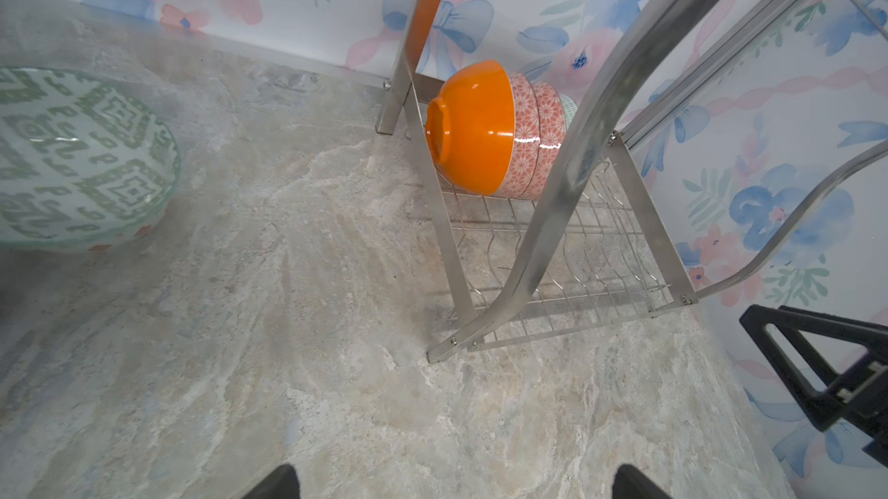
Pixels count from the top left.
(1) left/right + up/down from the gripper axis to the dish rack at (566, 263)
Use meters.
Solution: The gripper should go 0.155 m to the right and 0.084 m down.
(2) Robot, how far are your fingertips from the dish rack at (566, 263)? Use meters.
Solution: About 0.408 m from the dish rack at (566, 263).
